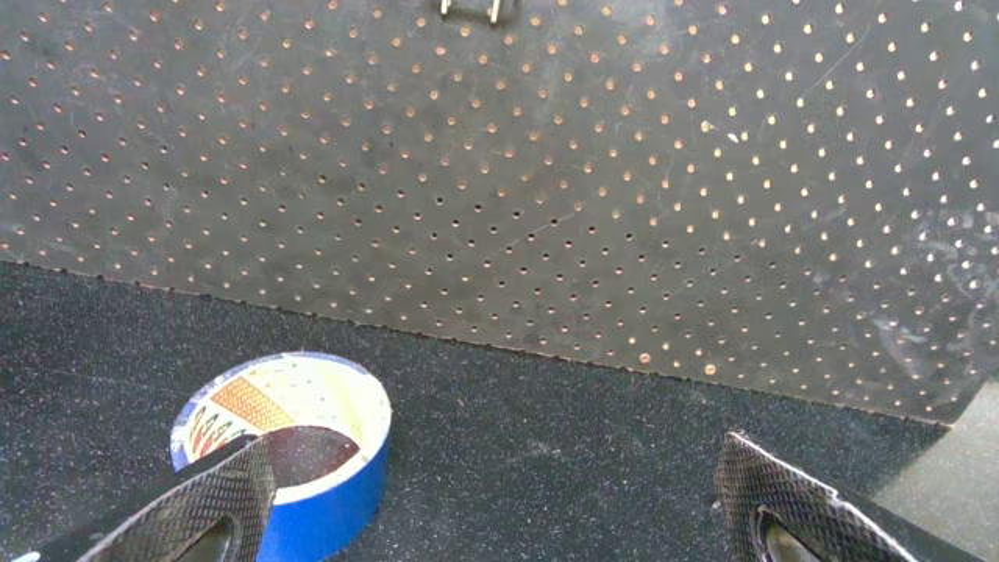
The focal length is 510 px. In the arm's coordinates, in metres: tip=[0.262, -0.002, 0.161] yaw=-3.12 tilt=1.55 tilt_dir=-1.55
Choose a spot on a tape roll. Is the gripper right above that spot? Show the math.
Tape roll: pixel (303, 387)
Going straight down, the gripper lands: below the image
Offset right in the image ≈ -0.080 m
Offset up in the image ≈ 0.124 m
Image right, in the arm's axes = (cos(yaw), sin(yaw)) = (cos(-3.12), sin(-3.12)) = (-1.000, -0.022)
Image up, in the arm's axes = (-sin(yaw), cos(yaw)) = (0.022, -1.000)
Move = offset right × image right + offset up × image up = -0.080 × (-1.000, -0.022) + 0.124 × (0.022, -1.000) = (0.083, -0.122) m
Goal = tip + move = (0.262, -0.002) + (0.083, -0.122) = (0.345, -0.124) m
Length of the move = √(0.083² + (-0.122)²) = 0.148 m
Lined up (within 0.02 m)? 0.148 ≥ 0.02, so no
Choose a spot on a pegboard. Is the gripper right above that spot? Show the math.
Pegboard: pixel (664, 188)
Going straight down, the gripper lands: below the image
Offset right in the image ≈ 0.106 m
Offset up in the image ≈ 0.248 m
Image right, in the arm's axes = (cos(yaw), sin(yaw)) = (cos(-3.12), sin(-3.12)) = (-1.000, -0.022)
Image up, in the arm's axes = (-sin(yaw), cos(yaw)) = (0.022, -1.000)
Move = offset right × image right + offset up × image up = 0.106 × (-1.000, -0.022) + 0.248 × (0.022, -1.000) = (-0.101, -0.250) m
Goal = tip + move = (0.262, -0.002) + (-0.101, -0.250) = (0.161, -0.252) m
Length of the move = √((-0.101)² + (-0.250)²) = 0.270 m
Lined up (within 0.02 m)? 0.270 ≥ 0.02, so no
